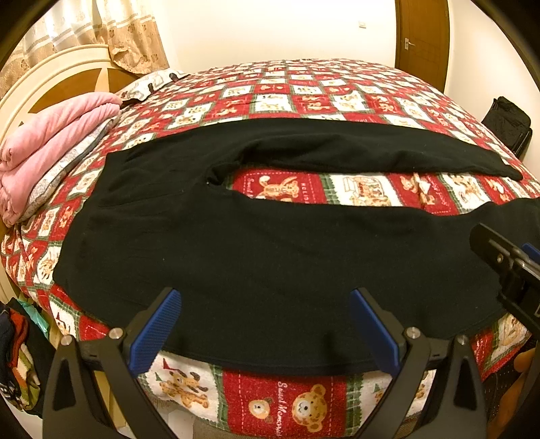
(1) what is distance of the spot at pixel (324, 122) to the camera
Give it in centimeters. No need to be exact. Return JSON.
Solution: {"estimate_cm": 29}
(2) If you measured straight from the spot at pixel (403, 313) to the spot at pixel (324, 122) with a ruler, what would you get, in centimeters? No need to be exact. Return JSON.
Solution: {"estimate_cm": 29}
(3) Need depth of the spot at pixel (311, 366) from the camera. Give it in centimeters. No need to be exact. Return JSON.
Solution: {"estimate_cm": 11}
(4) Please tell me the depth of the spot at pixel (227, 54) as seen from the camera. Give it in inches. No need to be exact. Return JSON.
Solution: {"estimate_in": 58}
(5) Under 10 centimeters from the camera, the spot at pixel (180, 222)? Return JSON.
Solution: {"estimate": false}
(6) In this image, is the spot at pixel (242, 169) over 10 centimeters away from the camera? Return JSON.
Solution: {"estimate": true}
